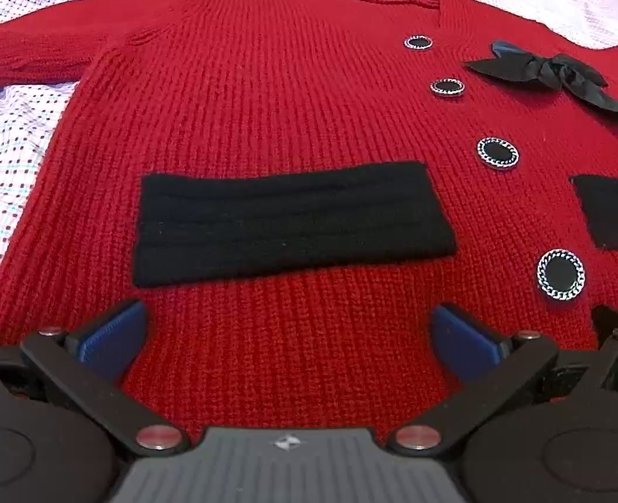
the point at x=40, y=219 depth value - 14.9 cm.
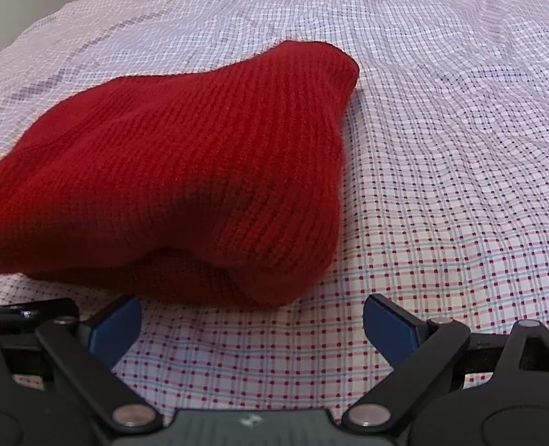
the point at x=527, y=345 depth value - 7.9 cm.
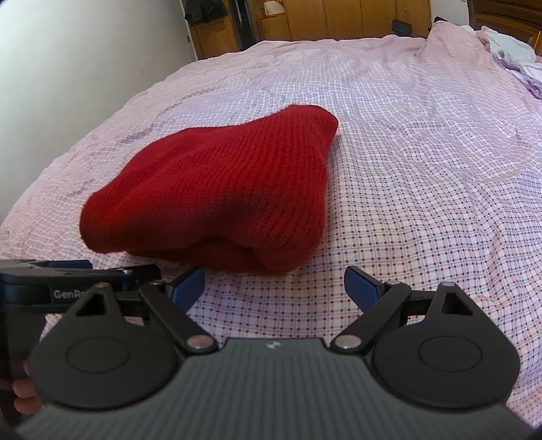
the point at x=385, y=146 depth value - 28.0 cm.
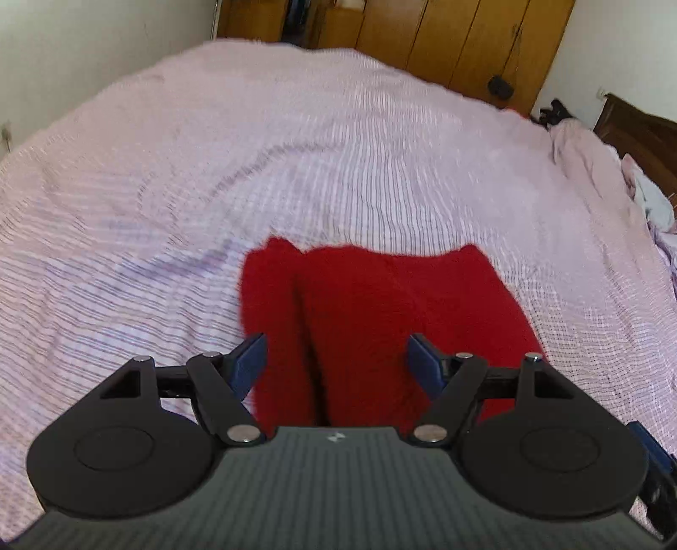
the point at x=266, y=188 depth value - 39.8 cm.
